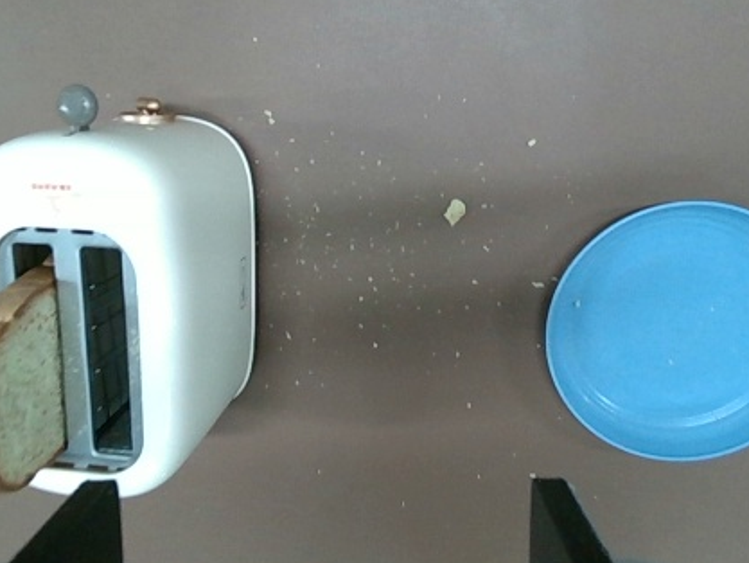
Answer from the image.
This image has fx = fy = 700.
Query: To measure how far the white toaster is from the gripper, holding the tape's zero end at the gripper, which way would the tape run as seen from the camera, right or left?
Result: left
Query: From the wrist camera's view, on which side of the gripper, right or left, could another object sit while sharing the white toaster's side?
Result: left
